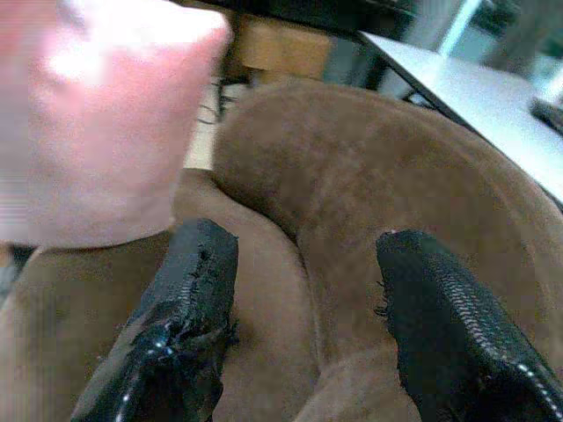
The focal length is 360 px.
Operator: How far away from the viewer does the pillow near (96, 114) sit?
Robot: about 13.6 inches
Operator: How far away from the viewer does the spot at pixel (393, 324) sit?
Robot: about 3.4 inches
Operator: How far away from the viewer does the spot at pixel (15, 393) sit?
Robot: about 17.3 inches
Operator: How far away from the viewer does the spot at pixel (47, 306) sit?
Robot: about 20.6 inches
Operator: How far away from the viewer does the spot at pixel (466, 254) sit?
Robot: about 17.6 inches
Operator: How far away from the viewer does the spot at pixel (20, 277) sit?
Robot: about 22.0 inches
